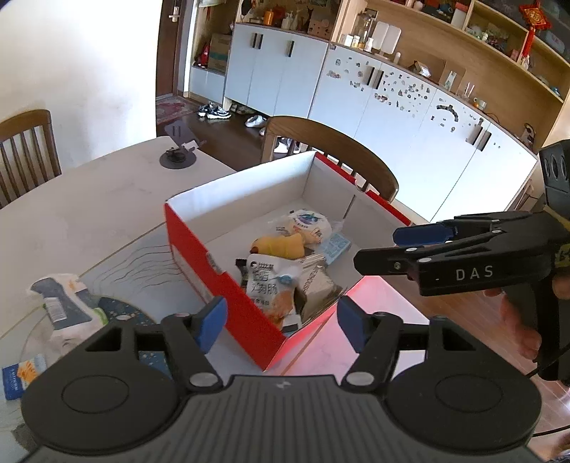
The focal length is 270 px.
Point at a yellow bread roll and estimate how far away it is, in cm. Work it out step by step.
Position in the image: (280, 245)
Endpoints: (250, 252), (306, 244)
Size in pixels = √((306 - 250)² + (252 - 244)²) = 57 px
Actual size ≈ 8.1 cm
Depth = focal length · actual size / size in pixels = 270 · 8.1 / 57 = 38.4 cm
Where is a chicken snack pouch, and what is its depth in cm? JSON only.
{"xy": [265, 287], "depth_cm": 31.7}
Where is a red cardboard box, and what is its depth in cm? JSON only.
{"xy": [192, 245], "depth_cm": 27.7}
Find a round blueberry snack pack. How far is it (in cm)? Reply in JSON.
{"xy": [308, 222], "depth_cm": 40.3}
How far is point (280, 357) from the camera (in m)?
0.29
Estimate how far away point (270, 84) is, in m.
2.02
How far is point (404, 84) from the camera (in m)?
1.41
